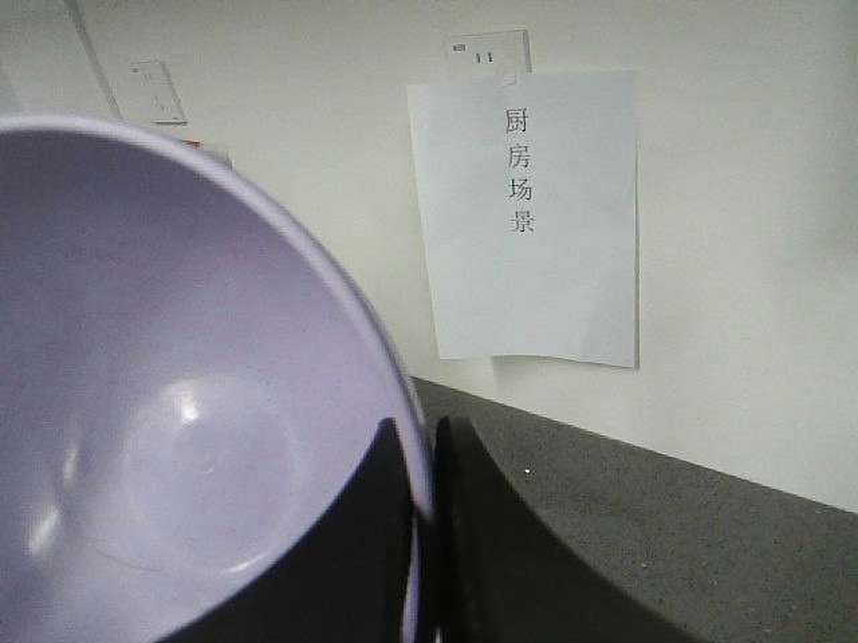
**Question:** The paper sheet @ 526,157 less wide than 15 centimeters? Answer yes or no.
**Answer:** no

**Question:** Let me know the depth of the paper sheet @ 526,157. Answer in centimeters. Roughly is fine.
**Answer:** 63 centimeters

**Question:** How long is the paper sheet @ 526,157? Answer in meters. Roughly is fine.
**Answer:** 0.30 meters

